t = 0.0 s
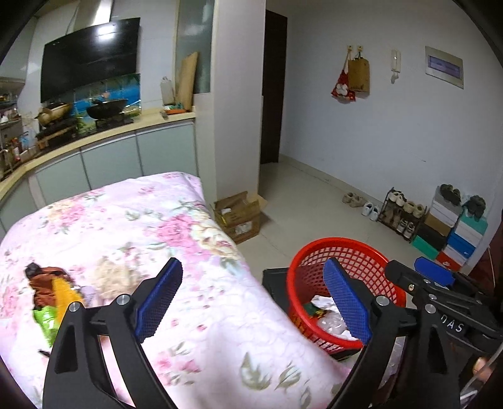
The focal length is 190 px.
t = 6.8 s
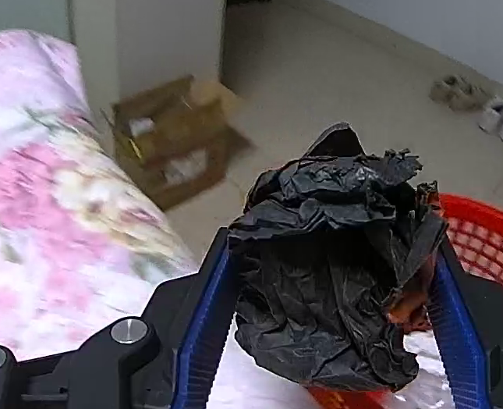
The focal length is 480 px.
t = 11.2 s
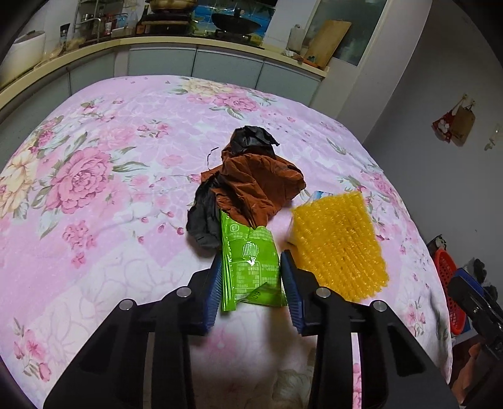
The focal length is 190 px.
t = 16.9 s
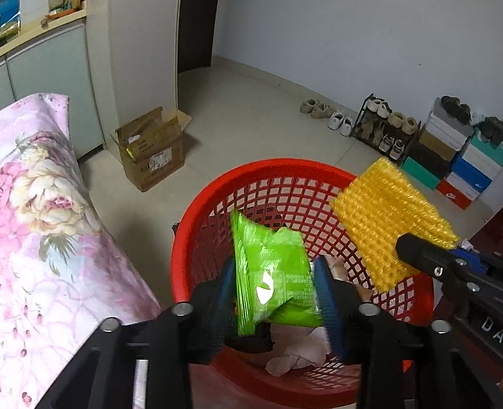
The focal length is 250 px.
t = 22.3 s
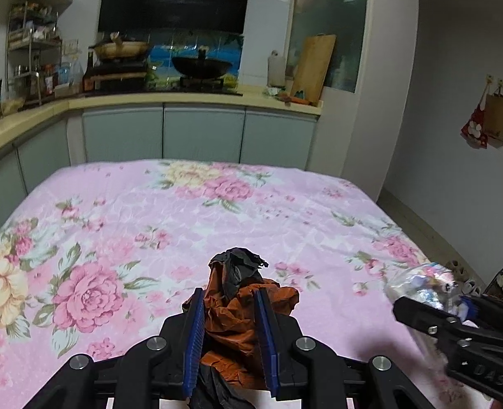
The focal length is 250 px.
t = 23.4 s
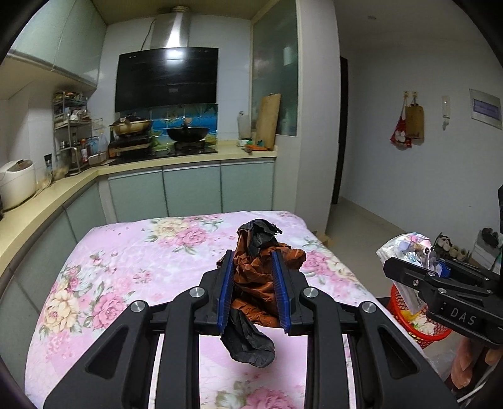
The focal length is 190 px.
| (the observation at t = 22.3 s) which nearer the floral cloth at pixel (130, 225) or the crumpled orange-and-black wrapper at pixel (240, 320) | The crumpled orange-and-black wrapper |
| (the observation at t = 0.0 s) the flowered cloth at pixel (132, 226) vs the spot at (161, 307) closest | The spot at (161, 307) |
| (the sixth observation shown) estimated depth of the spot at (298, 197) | 115.6cm |
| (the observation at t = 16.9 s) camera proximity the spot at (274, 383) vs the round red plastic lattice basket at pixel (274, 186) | The spot at (274, 383) |
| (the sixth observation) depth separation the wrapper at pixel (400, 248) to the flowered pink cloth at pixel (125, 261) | 22.0cm |
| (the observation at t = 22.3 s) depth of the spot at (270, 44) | 143.9cm |
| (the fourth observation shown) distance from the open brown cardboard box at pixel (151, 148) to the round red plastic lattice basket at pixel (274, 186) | 84.8cm |
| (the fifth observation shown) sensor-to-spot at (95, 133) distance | 91.7cm |
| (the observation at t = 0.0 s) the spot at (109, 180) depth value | 92.1cm |
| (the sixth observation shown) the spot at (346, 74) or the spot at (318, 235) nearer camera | The spot at (318, 235) |
